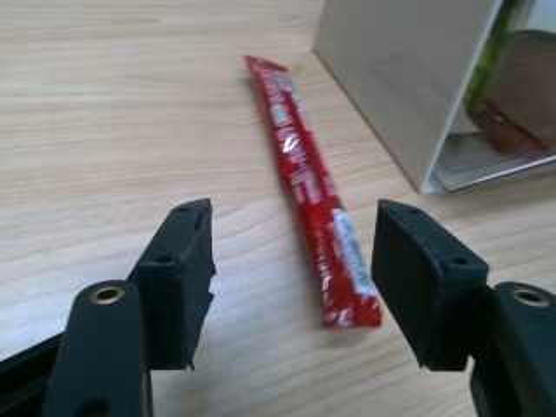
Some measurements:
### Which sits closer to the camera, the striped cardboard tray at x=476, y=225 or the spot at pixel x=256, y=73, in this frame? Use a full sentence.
I can't spot any striped cardboard tray.

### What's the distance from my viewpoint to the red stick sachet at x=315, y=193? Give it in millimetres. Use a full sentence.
From the lens, the red stick sachet at x=315, y=193 is about 149 mm away.

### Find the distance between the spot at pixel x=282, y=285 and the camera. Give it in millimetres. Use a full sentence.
The spot at pixel x=282, y=285 lies at roughly 137 mm from the camera.

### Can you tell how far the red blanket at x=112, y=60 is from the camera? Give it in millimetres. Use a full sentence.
This photo doesn't show any red blanket.

